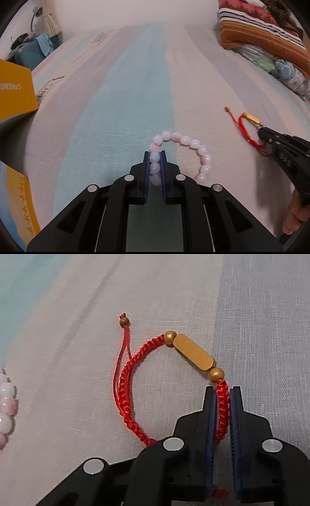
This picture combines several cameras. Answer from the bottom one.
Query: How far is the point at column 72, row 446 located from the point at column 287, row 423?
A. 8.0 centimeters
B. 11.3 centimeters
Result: B
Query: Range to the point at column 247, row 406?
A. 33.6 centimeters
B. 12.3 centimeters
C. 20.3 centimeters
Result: B
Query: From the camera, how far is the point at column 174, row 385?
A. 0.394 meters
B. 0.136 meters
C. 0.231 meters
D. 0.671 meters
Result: B
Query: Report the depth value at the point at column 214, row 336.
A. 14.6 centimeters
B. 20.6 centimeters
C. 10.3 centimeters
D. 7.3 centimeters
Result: A
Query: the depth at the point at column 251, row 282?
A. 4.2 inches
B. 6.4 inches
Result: B
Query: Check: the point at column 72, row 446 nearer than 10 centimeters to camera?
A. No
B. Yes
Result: A
